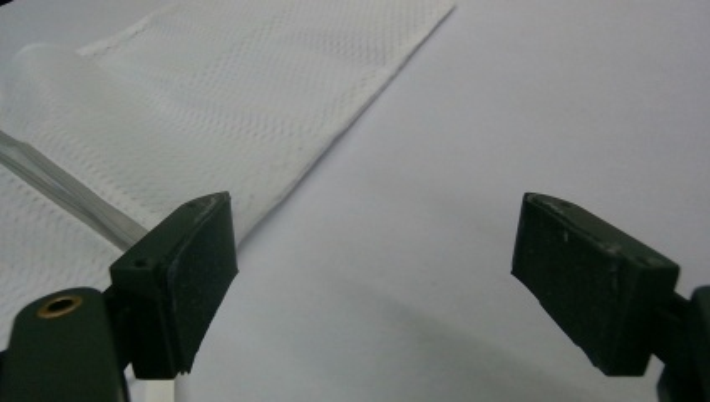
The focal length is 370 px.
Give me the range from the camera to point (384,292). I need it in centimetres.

The camera is 15.0 centimetres from point (384,292).

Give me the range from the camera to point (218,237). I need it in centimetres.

The camera is 9.0 centimetres from point (218,237).

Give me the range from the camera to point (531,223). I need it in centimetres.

The camera is 9.0 centimetres from point (531,223).

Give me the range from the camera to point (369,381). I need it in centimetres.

The camera is 12.9 centimetres from point (369,381).

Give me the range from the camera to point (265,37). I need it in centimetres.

The camera is 31.9 centimetres from point (265,37).

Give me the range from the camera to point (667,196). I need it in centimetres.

The camera is 15.6 centimetres from point (667,196).

